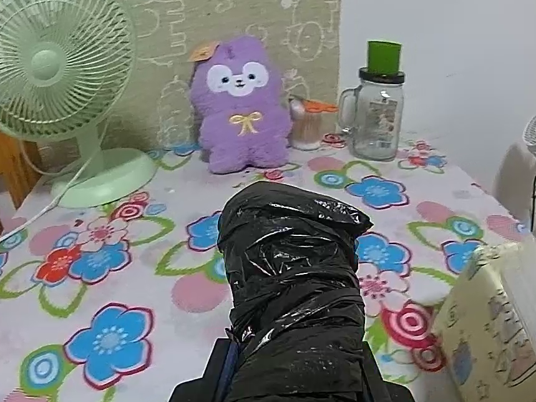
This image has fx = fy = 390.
Out of the green desk fan located at (53,47) and the purple plush toy located at (237,86), closest to the camera is the green desk fan.
The segment joining the purple plush toy located at (237,86) and the green desk fan located at (53,47) has a length of 27.1 centimetres.
Edge to edge, the purple plush toy located at (237,86) spans 12.3 centimetres.
The black plastic bag roll located at (285,241) is at a depth of 12.4 centimetres.
